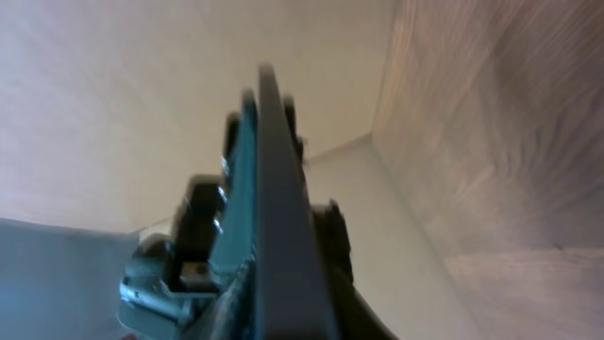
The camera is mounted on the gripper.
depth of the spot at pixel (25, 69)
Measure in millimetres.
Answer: Approx. 317 millimetres.
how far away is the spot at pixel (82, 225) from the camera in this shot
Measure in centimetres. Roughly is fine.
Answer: Approx. 70 centimetres.
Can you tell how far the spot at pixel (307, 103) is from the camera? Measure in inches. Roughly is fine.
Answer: Approx. 23 inches.
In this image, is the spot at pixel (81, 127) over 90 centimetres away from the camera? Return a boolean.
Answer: False
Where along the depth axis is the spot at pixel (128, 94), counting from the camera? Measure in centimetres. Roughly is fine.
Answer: Approx. 40 centimetres.
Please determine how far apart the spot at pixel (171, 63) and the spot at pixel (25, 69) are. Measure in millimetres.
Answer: Approx. 145 millimetres.
